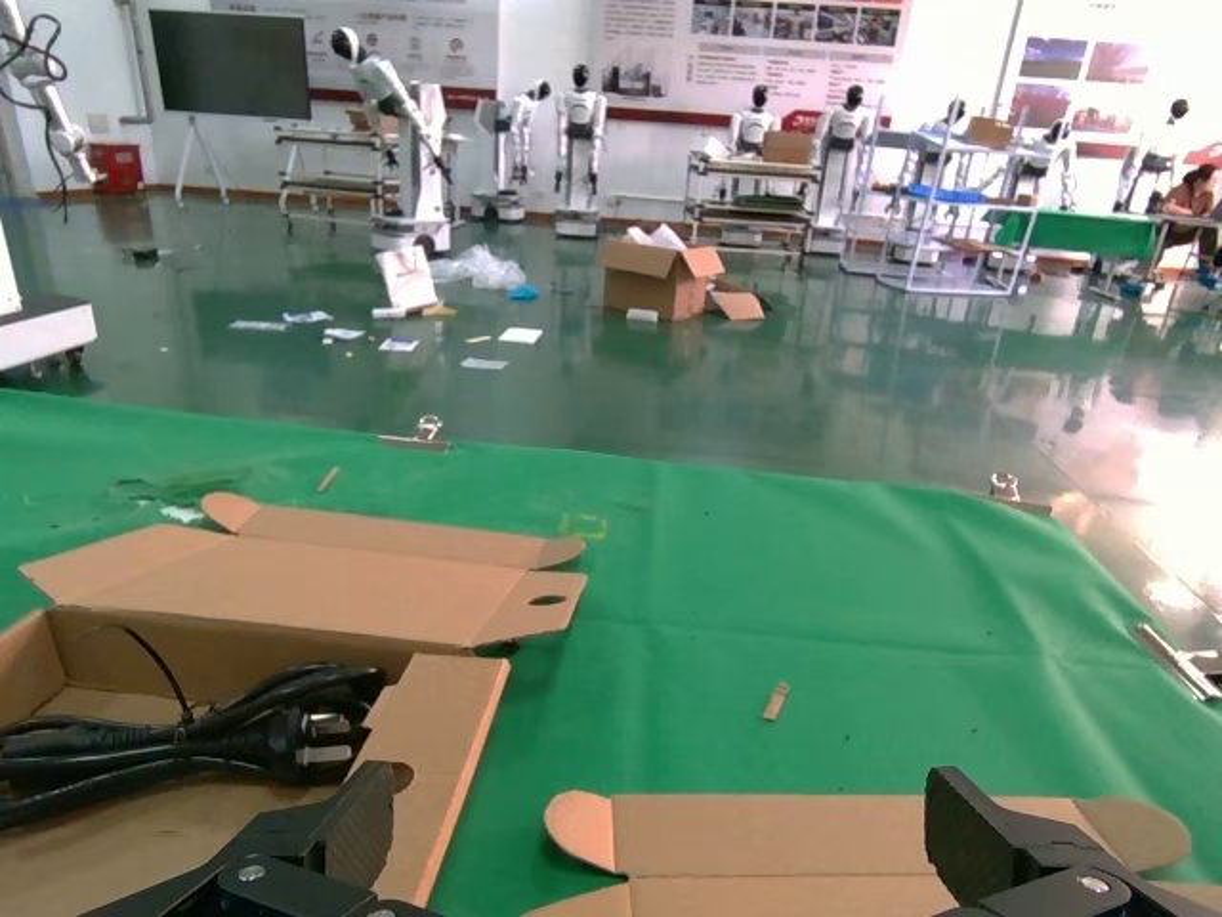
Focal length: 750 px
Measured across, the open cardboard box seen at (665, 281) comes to 36.8 centimetres.
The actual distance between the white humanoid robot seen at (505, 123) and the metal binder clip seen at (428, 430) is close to 551.5 centimetres.
